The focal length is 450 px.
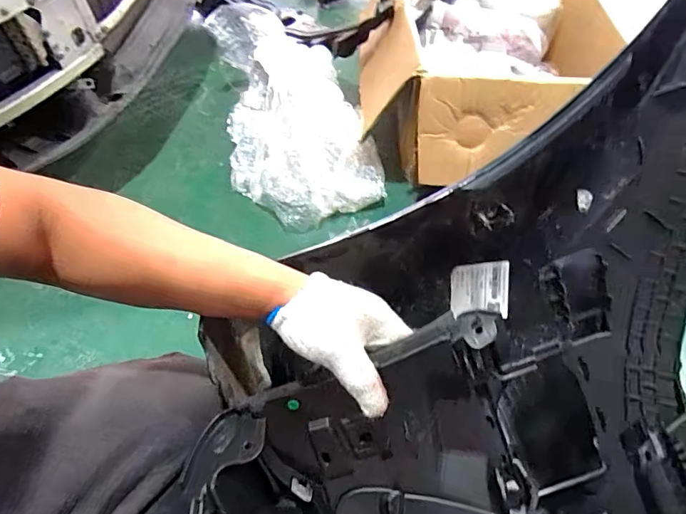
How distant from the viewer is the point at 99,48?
38.33 inches

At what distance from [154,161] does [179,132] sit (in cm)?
15.1

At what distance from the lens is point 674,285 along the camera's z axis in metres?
0.404

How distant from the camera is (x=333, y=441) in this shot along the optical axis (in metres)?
0.423

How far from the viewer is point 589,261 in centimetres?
40.8

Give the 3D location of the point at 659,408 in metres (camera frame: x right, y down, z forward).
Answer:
(0.300, 0.143, 0.419)

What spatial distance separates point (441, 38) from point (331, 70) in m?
0.298

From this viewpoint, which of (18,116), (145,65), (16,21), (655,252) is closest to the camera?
(655,252)

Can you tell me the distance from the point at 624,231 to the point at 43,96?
105.7cm

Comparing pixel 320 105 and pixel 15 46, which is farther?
pixel 320 105

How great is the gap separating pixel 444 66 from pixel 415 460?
94.2 cm

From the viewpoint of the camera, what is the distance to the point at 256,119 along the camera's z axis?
1.201 meters

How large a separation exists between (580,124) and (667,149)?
0.085 meters

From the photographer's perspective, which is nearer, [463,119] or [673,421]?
[673,421]

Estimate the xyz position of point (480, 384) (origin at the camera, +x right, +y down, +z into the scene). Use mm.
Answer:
(129, 119, 418)

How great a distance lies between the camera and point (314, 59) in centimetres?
110.9

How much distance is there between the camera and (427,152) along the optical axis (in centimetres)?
95.1

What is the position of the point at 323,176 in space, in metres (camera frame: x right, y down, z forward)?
(-0.043, -0.182, 0.999)

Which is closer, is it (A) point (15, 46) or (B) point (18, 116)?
(A) point (15, 46)

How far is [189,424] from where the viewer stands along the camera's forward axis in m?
0.443

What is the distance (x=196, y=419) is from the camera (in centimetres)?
44.7

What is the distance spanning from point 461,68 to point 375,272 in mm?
755

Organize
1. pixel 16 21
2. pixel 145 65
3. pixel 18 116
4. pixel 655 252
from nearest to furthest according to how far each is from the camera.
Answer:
pixel 655 252, pixel 16 21, pixel 18 116, pixel 145 65
